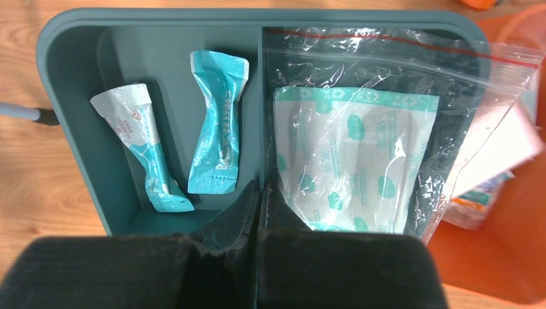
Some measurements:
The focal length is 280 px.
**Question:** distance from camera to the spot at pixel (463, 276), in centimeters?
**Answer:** 26.5 cm

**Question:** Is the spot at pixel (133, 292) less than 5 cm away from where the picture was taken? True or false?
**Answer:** true

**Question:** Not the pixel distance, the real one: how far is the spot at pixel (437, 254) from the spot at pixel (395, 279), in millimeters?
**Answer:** 313 mm

